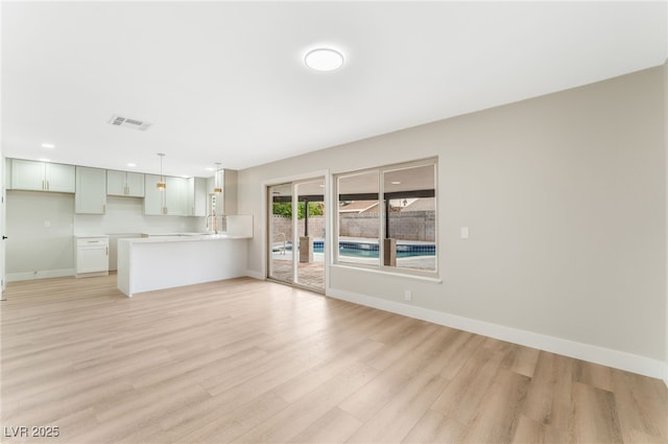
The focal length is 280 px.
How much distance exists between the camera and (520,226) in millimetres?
2945

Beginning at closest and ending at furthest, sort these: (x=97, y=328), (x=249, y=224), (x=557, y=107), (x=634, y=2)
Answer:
1. (x=634, y=2)
2. (x=557, y=107)
3. (x=97, y=328)
4. (x=249, y=224)

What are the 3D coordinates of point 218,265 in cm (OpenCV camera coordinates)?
(-254, 96, 621)

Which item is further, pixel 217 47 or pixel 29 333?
pixel 29 333

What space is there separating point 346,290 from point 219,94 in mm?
3241

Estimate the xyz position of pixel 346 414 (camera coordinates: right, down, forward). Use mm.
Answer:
(79, 1265, 1860)

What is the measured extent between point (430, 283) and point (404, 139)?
6.40ft

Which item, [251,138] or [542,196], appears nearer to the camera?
[542,196]

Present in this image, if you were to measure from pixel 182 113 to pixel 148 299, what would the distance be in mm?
3094

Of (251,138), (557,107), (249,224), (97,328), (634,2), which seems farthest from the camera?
(249,224)

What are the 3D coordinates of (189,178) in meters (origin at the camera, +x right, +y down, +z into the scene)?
(-4.11, -1.25, 8.02)

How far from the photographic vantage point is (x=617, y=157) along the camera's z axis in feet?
8.03

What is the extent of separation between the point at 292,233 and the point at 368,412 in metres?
3.98

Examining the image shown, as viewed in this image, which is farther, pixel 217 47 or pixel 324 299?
pixel 324 299

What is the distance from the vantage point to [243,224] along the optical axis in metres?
6.68

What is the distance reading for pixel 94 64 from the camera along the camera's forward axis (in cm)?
228

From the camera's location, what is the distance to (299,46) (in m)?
2.05

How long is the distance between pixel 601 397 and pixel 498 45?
2.64 meters

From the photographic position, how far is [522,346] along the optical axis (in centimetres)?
287

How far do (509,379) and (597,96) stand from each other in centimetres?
259

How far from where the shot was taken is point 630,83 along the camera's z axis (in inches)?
94.5

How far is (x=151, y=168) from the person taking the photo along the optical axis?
22.0 feet

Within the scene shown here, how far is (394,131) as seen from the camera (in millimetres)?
3938
